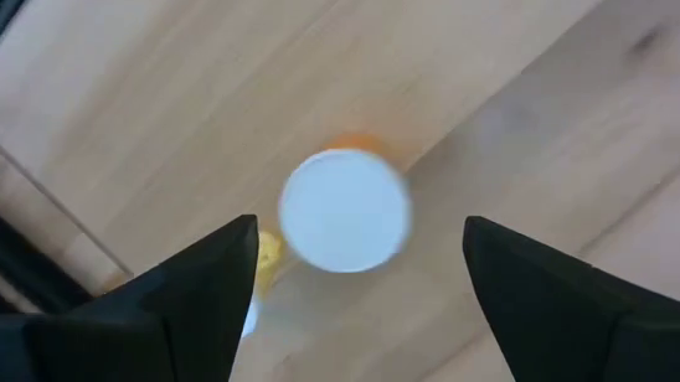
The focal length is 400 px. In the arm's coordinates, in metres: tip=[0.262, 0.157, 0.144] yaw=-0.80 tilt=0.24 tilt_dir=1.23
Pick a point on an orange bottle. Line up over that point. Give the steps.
Orange bottle: at (344, 210)
Where the gripper would land: (365, 204)
Offset right in the image ~ -0.008 m
Offset up in the image ~ -0.002 m
Image right, in the arm's axes = (cos(yaw), sin(yaw)) = (cos(-0.80), sin(-0.80)) = (0.697, -0.717)
Image up, in the arm's axes = (-sin(yaw), cos(yaw)) = (0.717, 0.697)
Move = offset right * image right + offset up * image up = -0.008 * (0.697, -0.717) + (-0.002) * (0.717, 0.697) = (-0.007, 0.004) m
Goal = tip + move = (0.262, 0.157) + (-0.007, 0.004) = (0.255, 0.161) m
Length of the move = sqrt((-0.007)**2 + 0.004**2) = 0.008 m
Lined up already (within 0.02 m)? 0.008 < 0.02, so yes
